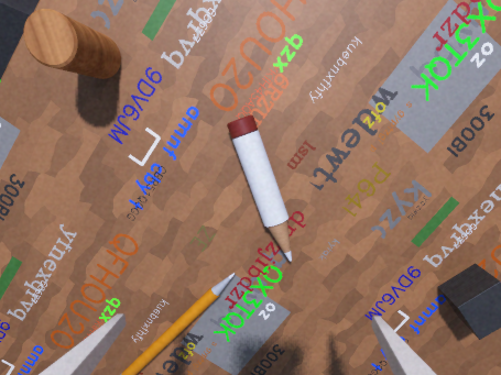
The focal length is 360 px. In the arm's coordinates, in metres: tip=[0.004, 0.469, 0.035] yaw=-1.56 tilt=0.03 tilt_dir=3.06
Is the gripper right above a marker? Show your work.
Marker: at (261, 179)
Spot straight below the gripper: (261, 230)
Error right in the image ≈ 0.001 m
Error up in the image ≈ 0.042 m
Image right, in the arm's axes = (cos(yaw), sin(yaw)) = (cos(-1.56), sin(-1.56)) = (0.011, -1.000)
Image up, in the arm's axes = (-sin(yaw), cos(yaw)) = (1.000, 0.011)
Move = error right × image right + error up × image up = 0.001 × (0.011, -1.000) + 0.042 × (1.000, 0.011) = (0.042, -0.001) m
New position = tip + move = (0.004, 0.469) + (0.042, -0.001) = (0.046, 0.468) m
Length of the move = √(0.042² + (-0.001)²) = 0.042 m
Lined up (within 0.02 m)? 0.042 ≥ 0.02, so no
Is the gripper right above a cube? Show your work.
Cube: at (479, 300)
Spot straight below the gripper: (261, 230)
Error right in the image ≈ 0.154 m
Error up in the image ≈ -0.039 m
Image right, in the arm's axes = (cos(yaw), sin(yaw)) = (cos(-1.56), sin(-1.56)) = (0.011, -1.000)
Image up, in the arm's axes = (-sin(yaw), cos(yaw)) = (1.000, 0.011)
Move = error right × image right + error up × image up = 0.154 × (0.011, -1.000) + (-0.039) × (1.000, 0.011) = (-0.037, -0.154) m
New position = tip + move = (0.004, 0.469) + (-0.037, -0.154) = (-0.033, 0.315) m
Length of the move = √((-0.037)² + (-0.154)²) = 0.158 m
Lined up (within 0.02 m)? 0.158 ≥ 0.02, so no
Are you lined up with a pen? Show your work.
Pen: at (170, 334)
Spot straight below the gripper: (261, 230)
Error right in the image ≈ -0.072 m
Error up in the image ≈ -0.084 m
Image right, in the arm's axes = (cos(yaw), sin(yaw)) = (cos(-1.56), sin(-1.56)) = (0.011, -1.000)
Image up, in the arm's axes = (-sin(yaw), cos(yaw)) = (1.000, 0.011)
Move = error right × image right + error up × image up = -0.072 × (0.011, -1.000) + (-0.084) × (1.000, 0.011) = (-0.085, 0.071) m
New position = tip + move = (0.004, 0.469) + (-0.085, 0.071) = (-0.081, 0.540) m
Length of the move = √((-0.085)² + 0.071²) = 0.111 m
Lined up (within 0.02 m)? 0.111 ≥ 0.02, so no
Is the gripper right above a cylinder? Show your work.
Cylinder: at (71, 45)
Spot straight below the gripper: (261, 230)
Error right in the image ≈ -0.094 m
Error up in the image ≈ 0.115 m
Image right, in the arm's axes = (cos(yaw), sin(yaw)) = (cos(-1.56), sin(-1.56)) = (0.011, -1.000)
Image up, in the arm's axes = (-sin(yaw), cos(yaw)) = (1.000, 0.011)
Move = error right × image right + error up × image up = -0.094 × (0.011, -1.000) + 0.115 × (1.000, 0.011) = (0.114, 0.095) m
New position = tip + move = (0.004, 0.469) + (0.114, 0.095) = (0.118, 0.564) m
Length of the move = √(0.114² + 0.095²) = 0.148 m
Lined up (within 0.02 m)? 0.148 ≥ 0.02, so no
